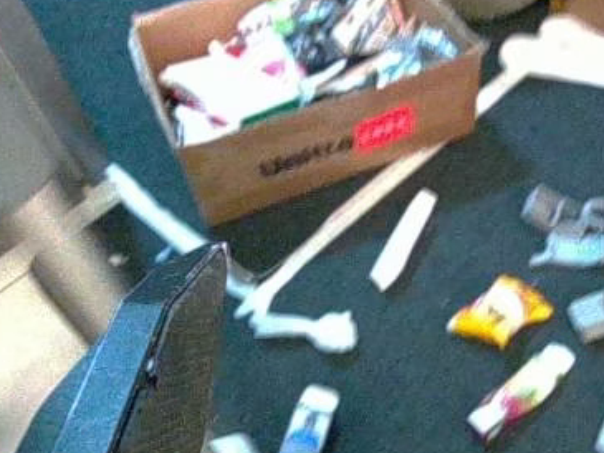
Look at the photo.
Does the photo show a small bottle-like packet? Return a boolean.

True

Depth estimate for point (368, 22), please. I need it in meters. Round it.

1.13 m

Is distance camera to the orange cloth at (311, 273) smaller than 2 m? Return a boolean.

Not visible

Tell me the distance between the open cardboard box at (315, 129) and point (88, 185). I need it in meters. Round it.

0.41 m

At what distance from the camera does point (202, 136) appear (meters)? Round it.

0.99 m

